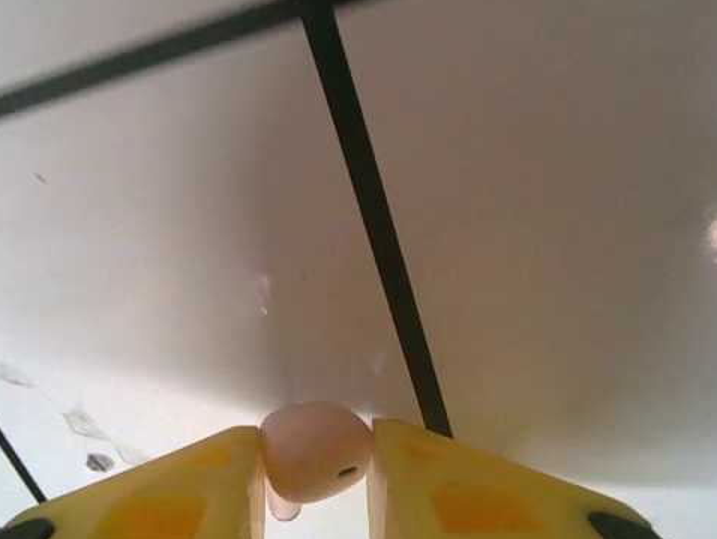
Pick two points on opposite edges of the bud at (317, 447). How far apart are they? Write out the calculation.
Actual size ~ 1.5 cm
Endpoints: (312, 401), (323, 498)
Size in pixels = sqrt((323 - 312)**2 + (498 - 401)**2) = 98 px
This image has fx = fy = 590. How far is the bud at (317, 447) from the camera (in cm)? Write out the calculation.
Depth = focal length * actual size / size in pixels = 590 * 1.5 / 98 = 9.0 cm
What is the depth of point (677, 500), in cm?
8.6
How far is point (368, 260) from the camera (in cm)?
8.3
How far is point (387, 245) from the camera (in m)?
0.081
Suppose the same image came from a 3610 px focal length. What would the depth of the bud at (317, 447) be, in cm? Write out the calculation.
Depth = focal length * actual size / size in pixels = 3610 * 1.5 / 98 = 55.3 cm
